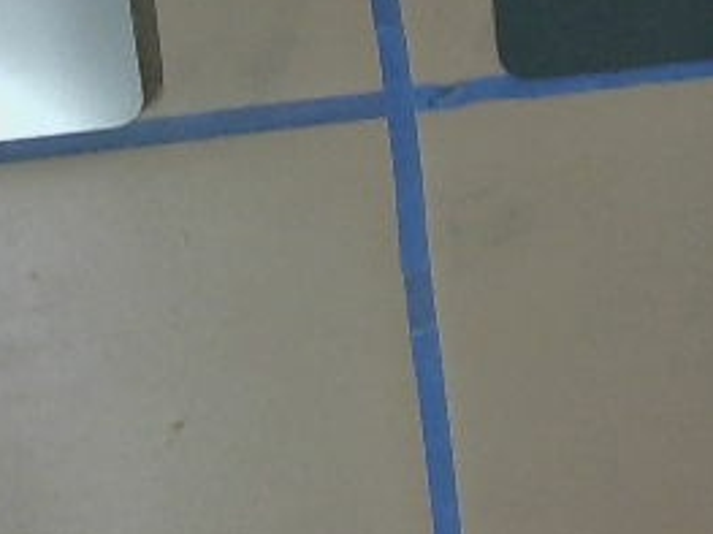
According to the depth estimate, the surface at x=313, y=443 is 46.6 centimetres from the camera.
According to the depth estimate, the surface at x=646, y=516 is 47.3 centimetres from the camera.
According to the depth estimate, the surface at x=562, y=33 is 42.8 centimetres from the camera.
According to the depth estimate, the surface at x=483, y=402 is 46.2 centimetres from the camera.
